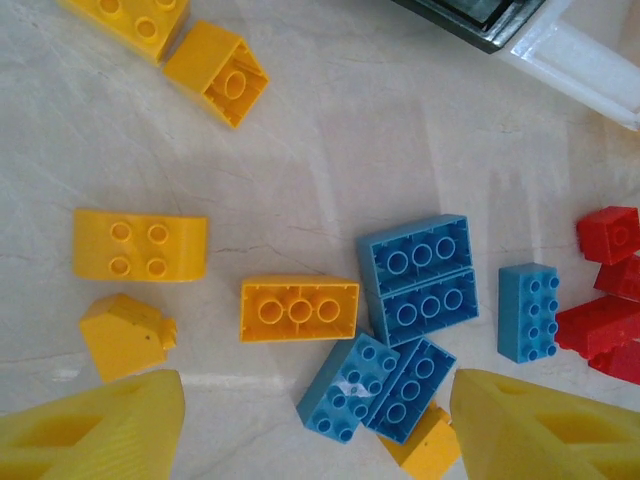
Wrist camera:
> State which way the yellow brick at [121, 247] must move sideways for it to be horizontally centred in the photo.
Right.
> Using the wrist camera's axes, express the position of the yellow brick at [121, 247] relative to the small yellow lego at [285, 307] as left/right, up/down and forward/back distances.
Left 7.3 cm / up 3.2 cm / back 2.9 cm.
